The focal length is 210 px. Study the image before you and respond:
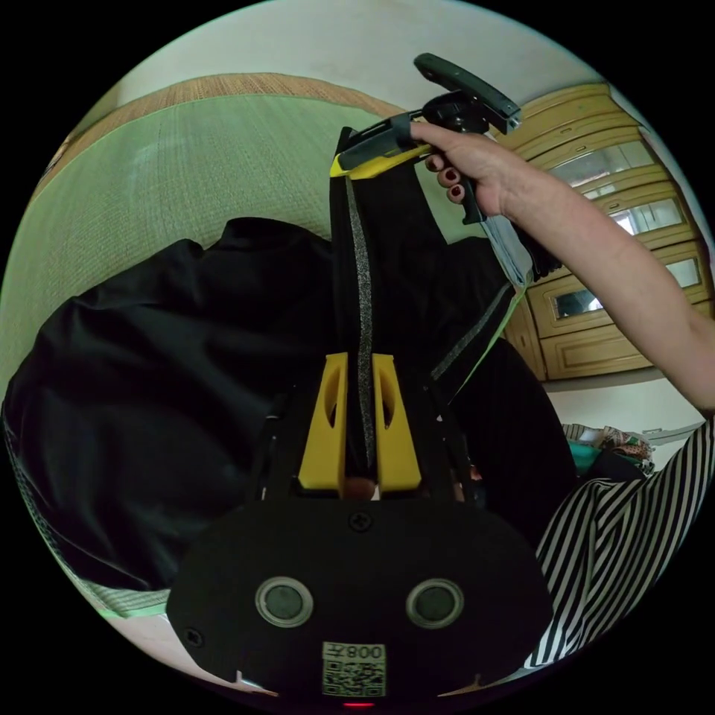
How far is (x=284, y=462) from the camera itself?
0.219 feet

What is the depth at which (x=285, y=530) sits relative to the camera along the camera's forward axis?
1.72 inches

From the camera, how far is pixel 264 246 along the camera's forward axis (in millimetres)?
175

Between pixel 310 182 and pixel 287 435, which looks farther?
pixel 310 182

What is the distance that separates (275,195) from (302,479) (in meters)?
0.327

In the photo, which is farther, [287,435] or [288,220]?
[288,220]

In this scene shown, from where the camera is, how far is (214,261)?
5.85 inches

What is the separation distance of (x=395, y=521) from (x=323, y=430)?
4.3cm

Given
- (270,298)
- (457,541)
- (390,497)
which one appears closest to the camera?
(457,541)

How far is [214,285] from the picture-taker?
0.151m

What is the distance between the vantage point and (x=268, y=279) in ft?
0.575

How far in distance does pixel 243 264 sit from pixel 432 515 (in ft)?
0.709

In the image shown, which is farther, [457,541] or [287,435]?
[287,435]

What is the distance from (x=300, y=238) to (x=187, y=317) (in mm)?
143

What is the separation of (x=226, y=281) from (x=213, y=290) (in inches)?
0.57

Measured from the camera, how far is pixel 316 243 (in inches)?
8.39

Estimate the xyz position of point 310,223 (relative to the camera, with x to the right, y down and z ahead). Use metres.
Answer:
(-0.065, -0.188, 0.238)

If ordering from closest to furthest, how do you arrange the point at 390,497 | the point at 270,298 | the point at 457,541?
the point at 457,541
the point at 390,497
the point at 270,298

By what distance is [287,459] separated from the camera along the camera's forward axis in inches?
2.66

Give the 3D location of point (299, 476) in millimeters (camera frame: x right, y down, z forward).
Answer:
(-20, 38, 63)

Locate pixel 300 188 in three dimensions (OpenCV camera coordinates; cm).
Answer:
(-8.7, -25.8, 23.4)

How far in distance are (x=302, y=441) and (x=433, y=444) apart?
50mm

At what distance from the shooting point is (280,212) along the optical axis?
0.721 ft
